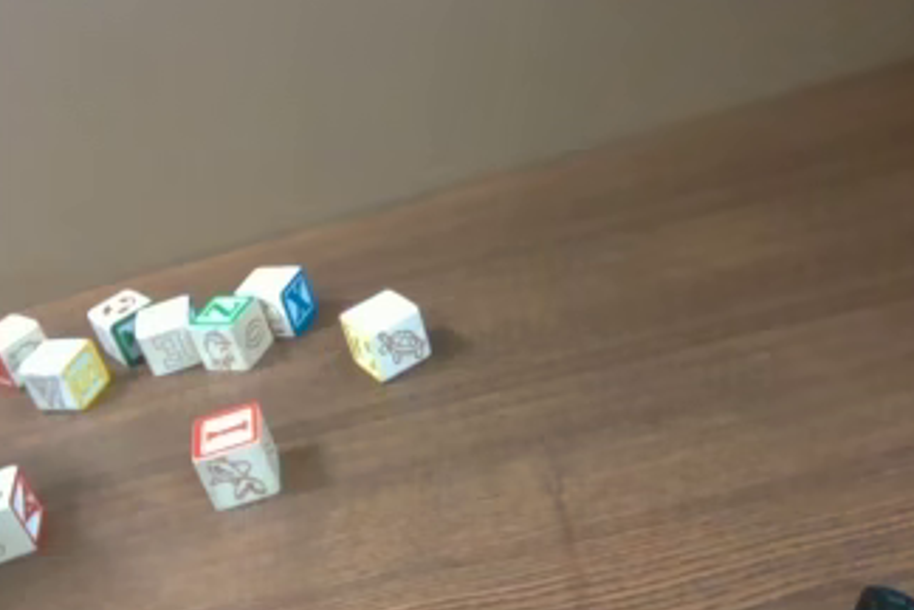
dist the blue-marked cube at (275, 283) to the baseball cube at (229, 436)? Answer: 13.4cm
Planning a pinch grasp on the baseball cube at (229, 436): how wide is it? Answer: 3.4cm
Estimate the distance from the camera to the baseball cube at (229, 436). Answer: 39.2cm
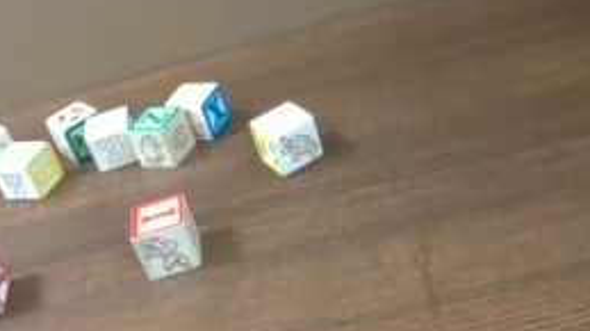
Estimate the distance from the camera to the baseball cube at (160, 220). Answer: 39.2cm
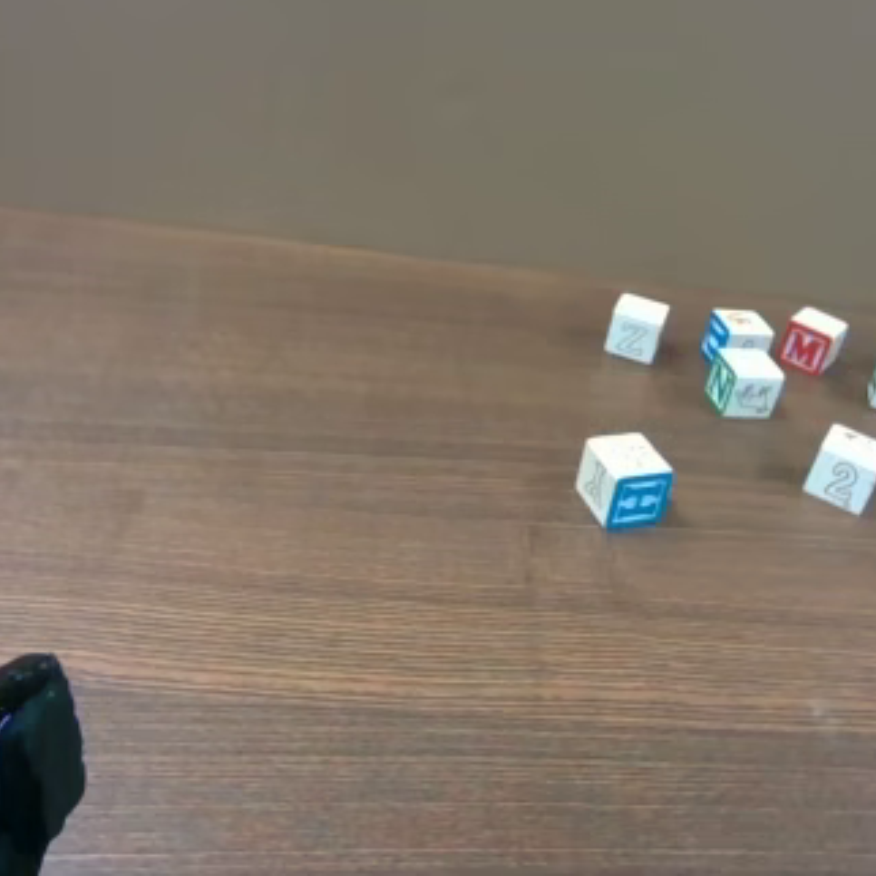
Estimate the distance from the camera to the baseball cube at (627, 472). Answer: 38.8cm
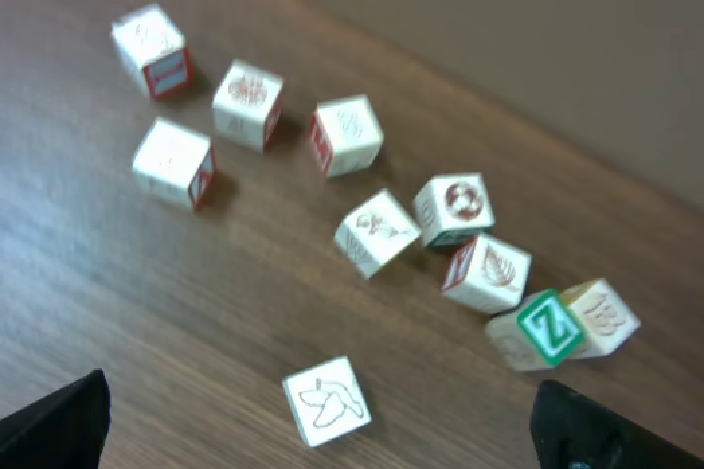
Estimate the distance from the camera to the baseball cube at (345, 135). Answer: 24.1cm
